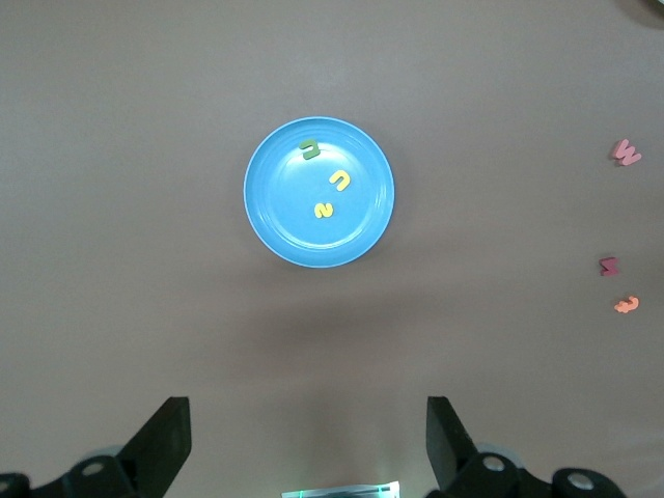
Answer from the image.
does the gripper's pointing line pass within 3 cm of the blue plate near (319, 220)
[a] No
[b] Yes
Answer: a
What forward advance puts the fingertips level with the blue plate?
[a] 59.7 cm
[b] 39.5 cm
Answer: b
